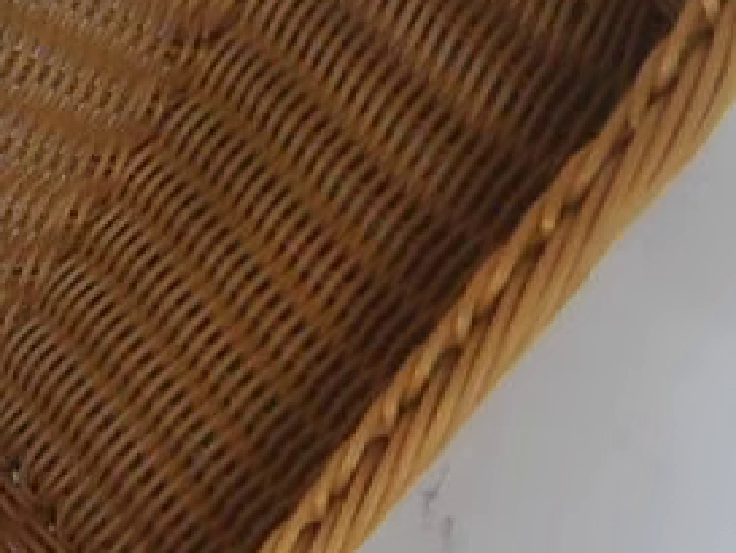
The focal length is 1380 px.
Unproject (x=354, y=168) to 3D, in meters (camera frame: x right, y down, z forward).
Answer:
(-0.004, -0.027, 0.343)

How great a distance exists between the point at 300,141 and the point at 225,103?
2.6 cm

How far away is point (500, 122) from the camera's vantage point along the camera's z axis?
1.064ft

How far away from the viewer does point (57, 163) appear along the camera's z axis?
1.198 ft

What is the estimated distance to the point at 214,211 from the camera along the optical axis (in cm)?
36.3

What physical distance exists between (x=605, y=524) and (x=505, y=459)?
0.028 metres

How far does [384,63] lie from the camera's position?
13.45 inches

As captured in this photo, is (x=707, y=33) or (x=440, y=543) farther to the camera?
(x=440, y=543)

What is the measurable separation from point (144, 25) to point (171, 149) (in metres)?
0.033

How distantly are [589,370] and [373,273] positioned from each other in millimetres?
59

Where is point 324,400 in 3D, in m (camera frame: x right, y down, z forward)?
(-0.011, 0.031, 0.342)

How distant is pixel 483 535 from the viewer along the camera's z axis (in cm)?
32.1

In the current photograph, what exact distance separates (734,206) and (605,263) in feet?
0.100

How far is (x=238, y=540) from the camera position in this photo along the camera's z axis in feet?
1.151

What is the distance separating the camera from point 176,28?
0.366 m

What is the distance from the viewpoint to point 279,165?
1.162 ft

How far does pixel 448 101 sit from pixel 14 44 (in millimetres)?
108

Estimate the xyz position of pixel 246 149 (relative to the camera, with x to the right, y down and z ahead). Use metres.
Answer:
(-0.032, -0.033, 0.360)

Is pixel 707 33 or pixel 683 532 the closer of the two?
pixel 707 33

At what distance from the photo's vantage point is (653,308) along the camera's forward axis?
307mm
